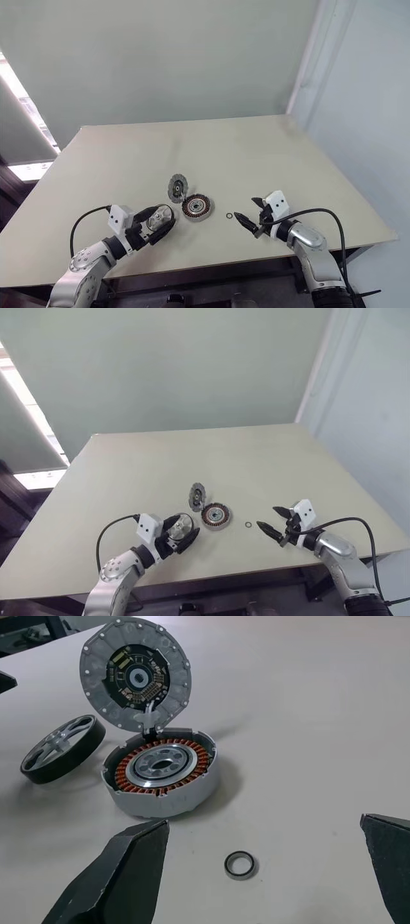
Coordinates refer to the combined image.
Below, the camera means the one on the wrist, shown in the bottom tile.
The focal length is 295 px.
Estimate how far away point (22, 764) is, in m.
0.28
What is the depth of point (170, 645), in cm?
24.9
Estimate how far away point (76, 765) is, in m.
0.26
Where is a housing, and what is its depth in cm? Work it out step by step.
Location: (175, 800)
Endpoints: (106, 784), (218, 762)
Apparent span = √((218 − 106)² + (784 − 762)²) = 114 px
True span ≈ 9.1 cm
Depth = focal length × true span / apparent span = 295 × 9.1 / 114 = 23.5 cm
